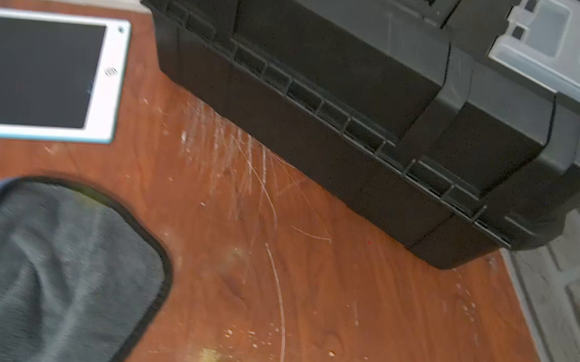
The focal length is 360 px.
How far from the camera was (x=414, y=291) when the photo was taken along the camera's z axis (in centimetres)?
36.1

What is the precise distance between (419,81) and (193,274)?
8.90 inches

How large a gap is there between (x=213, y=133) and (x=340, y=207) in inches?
6.04

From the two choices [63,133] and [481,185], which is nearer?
[481,185]

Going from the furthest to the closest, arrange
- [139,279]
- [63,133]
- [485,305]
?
[485,305] → [63,133] → [139,279]

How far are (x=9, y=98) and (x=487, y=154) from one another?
434 millimetres

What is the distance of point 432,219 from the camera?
327 mm

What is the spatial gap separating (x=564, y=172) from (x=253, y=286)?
232 mm

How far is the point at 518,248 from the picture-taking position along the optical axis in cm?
30.5

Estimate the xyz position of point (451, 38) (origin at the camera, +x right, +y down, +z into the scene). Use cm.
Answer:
(10.9, -9.2, 26.9)

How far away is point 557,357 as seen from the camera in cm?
34.7

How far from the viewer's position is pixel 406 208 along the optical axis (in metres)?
0.336

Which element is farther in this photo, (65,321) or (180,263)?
(180,263)

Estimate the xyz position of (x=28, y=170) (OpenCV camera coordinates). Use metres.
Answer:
(-0.248, -0.009, 0.306)

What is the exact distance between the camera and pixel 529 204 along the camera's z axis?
27.5 cm

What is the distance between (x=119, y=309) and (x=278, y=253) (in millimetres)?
147

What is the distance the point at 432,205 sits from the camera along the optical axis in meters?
0.314

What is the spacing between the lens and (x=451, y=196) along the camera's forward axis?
29.6 cm

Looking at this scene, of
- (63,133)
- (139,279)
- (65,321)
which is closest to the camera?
(65,321)

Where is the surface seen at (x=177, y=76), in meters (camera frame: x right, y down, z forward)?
(-0.130, -0.110, 0.395)

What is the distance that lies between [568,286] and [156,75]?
0.449 metres

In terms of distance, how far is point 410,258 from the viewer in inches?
14.82
